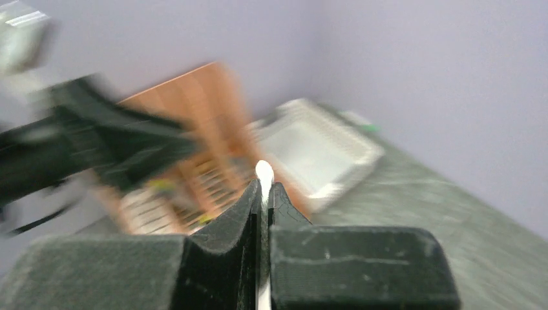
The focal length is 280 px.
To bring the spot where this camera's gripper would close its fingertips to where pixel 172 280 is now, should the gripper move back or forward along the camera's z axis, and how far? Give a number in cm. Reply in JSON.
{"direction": "back", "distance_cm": 11.8}

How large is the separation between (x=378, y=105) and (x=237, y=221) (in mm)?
738

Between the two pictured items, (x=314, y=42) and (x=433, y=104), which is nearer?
(x=433, y=104)

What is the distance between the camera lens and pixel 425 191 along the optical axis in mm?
662

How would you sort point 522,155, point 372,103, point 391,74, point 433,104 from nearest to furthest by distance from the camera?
point 522,155 < point 433,104 < point 391,74 < point 372,103

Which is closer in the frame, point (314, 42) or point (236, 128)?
point (236, 128)

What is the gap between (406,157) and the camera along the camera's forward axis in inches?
29.01

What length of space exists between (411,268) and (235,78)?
0.725 meters

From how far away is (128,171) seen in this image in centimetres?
24.7

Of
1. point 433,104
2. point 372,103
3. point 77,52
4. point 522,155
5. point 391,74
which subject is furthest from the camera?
point 372,103

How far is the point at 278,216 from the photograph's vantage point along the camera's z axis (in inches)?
3.66

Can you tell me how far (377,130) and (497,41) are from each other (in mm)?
366

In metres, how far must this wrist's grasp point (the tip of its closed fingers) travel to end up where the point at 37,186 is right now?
0.240

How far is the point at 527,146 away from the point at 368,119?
0.372 metres

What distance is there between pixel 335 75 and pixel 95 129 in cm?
71.2

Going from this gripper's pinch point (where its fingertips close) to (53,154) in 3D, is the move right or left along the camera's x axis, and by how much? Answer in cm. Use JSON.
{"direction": "left", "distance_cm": 19.2}

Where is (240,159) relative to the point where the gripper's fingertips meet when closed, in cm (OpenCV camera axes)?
(-9.9, -0.2, 62.1)

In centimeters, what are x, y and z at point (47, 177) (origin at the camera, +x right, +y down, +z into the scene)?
(-21.1, 2.2, 25.2)

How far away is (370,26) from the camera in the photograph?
65.3 centimetres

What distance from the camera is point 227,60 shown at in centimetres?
67.1

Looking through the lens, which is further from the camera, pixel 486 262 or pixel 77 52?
pixel 486 262

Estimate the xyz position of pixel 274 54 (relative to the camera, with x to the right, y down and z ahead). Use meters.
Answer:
(-0.013, -0.266, 0.751)

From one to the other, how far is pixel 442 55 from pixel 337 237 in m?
0.640

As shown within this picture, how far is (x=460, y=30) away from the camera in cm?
50.3

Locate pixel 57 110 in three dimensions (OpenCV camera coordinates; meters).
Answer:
(-0.181, -0.036, 0.227)

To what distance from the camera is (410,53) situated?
0.604 metres

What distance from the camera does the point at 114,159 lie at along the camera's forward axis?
241mm
